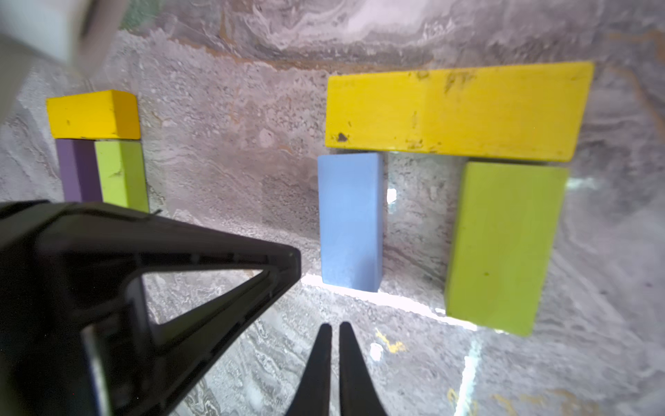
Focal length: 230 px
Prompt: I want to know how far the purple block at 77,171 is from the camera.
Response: about 18.8 cm

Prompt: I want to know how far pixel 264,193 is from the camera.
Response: about 14.1 cm

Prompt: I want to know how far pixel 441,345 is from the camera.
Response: about 11.6 cm

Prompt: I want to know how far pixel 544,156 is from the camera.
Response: about 7.9 cm

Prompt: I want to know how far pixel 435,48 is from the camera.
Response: about 9.8 cm

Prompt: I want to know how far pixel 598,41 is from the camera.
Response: about 8.0 cm

